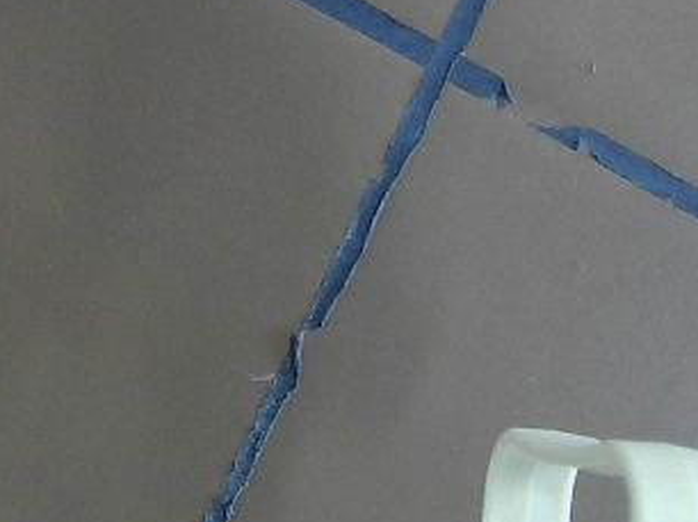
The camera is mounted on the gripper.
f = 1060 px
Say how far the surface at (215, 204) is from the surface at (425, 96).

8.2 cm.

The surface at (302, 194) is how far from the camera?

36.7 cm.

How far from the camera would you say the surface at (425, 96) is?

37.4 cm.

